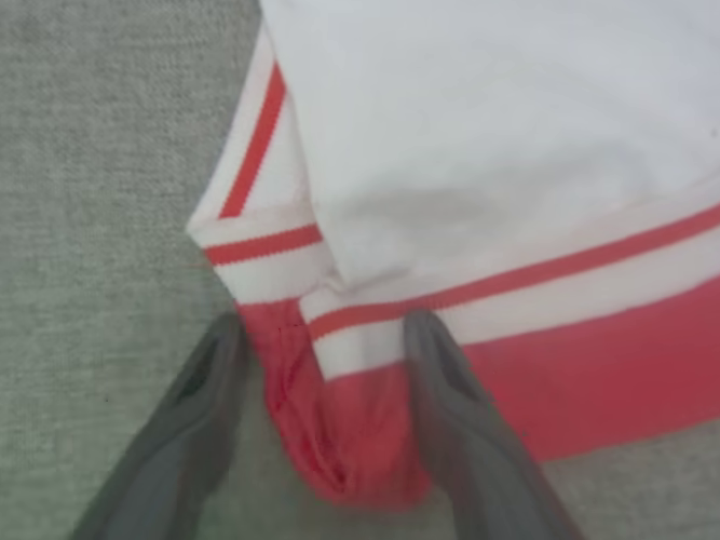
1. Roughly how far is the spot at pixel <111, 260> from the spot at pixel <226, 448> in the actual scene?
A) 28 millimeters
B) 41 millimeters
B) 41 millimeters
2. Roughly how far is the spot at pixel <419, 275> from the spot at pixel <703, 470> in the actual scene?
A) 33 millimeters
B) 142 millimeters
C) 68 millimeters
C) 68 millimeters
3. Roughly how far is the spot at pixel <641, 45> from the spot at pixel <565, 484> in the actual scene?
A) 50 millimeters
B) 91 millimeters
B) 91 millimeters
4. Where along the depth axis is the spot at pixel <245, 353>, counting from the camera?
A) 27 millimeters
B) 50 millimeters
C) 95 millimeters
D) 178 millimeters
C) 95 millimeters
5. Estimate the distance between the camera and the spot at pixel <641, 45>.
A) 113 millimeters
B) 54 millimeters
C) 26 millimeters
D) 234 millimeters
A) 113 millimeters
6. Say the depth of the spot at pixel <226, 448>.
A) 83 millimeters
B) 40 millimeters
A) 83 millimeters
